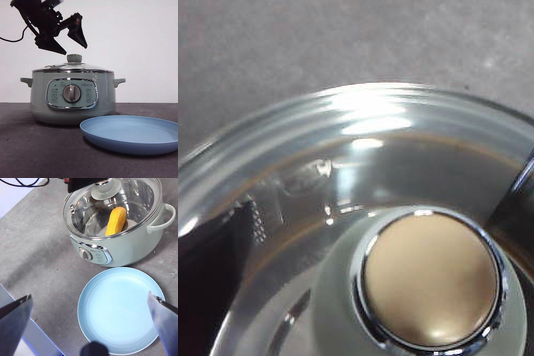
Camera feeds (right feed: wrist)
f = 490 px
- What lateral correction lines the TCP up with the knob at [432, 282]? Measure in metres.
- 0.004 m right.
